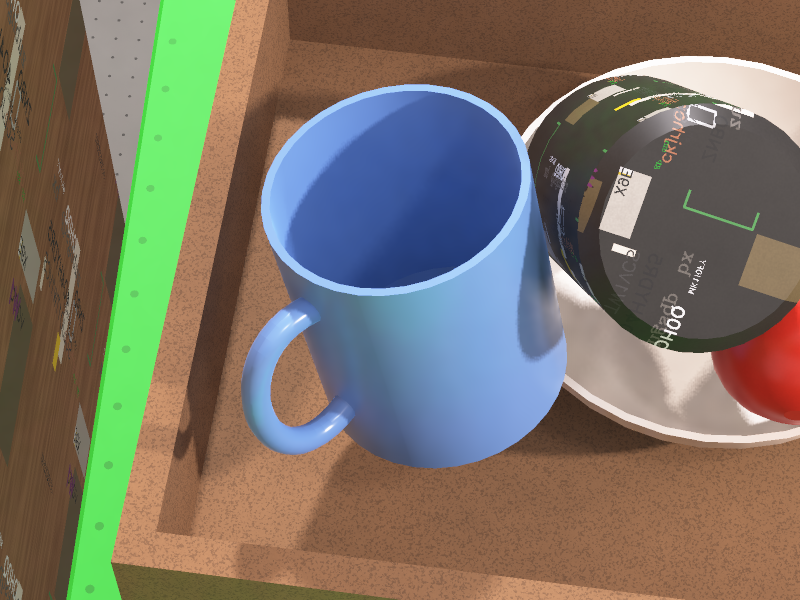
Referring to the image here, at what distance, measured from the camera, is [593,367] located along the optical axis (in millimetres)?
819

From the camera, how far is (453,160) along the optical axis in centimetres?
73.6

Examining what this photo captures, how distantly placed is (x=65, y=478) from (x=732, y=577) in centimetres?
76.5

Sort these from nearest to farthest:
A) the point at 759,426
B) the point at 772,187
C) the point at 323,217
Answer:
the point at 772,187 → the point at 323,217 → the point at 759,426

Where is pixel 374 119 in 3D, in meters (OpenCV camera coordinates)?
(-0.009, -0.064, 0.721)

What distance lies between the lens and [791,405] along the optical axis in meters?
0.732

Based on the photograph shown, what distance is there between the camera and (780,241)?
670 mm

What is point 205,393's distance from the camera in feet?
2.596

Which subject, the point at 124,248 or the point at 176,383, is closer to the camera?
the point at 176,383

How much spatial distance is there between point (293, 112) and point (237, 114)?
91 mm

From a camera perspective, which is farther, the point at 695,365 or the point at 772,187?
the point at 695,365

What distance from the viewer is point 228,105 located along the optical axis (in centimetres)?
80.8

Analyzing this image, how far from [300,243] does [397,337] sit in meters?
0.071

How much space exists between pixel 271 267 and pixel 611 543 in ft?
0.603

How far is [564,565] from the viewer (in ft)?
2.585

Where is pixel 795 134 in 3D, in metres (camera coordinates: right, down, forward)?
(0.164, -0.069, 0.849)

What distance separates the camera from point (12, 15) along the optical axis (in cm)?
120.1
